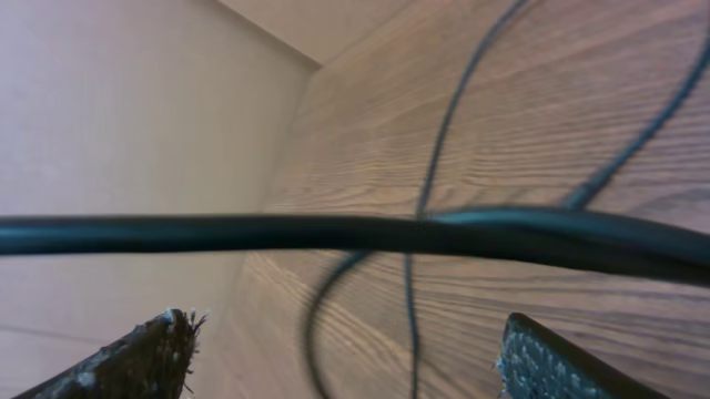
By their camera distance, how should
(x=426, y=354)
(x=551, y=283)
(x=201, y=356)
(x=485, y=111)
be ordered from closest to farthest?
(x=551, y=283) → (x=426, y=354) → (x=485, y=111) → (x=201, y=356)

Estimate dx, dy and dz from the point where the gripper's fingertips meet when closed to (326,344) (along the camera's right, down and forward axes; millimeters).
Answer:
(-24, 108, 256)

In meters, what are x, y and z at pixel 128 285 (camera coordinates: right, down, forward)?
(-0.391, 0.153, 0.623)

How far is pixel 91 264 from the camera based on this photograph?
597mm

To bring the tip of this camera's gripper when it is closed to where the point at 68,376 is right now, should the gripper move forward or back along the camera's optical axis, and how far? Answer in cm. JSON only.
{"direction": "back", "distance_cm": 3.6}

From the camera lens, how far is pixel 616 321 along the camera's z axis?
6.19 inches

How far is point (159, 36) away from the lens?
62.0cm

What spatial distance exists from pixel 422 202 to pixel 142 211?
1.764 feet

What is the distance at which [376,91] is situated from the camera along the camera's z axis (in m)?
0.454

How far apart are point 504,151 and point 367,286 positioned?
0.540 feet

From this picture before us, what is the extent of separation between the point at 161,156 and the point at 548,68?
0.617m

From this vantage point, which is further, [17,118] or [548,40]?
[17,118]

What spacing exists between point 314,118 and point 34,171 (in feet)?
1.474

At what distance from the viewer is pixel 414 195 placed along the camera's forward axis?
1.027ft

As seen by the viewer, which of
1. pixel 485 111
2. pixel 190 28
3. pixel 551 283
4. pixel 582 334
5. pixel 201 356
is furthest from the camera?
pixel 201 356

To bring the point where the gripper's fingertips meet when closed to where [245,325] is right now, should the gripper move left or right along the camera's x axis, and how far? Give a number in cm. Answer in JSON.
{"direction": "left", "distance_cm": 16.9}

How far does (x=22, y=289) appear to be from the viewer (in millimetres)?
558

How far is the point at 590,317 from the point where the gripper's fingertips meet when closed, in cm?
13.4

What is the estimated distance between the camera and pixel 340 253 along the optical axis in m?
0.391

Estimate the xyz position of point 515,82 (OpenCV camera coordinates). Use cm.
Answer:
(11.8, -8.3, 25.8)

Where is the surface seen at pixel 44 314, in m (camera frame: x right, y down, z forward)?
(-0.493, 0.187, 0.572)

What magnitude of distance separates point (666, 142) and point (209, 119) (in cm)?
66.2

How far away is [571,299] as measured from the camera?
0.577ft

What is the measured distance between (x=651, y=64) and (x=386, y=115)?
0.839ft

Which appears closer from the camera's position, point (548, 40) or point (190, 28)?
point (548, 40)

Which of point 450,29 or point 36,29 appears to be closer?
point 450,29

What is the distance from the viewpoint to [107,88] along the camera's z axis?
59.3 cm
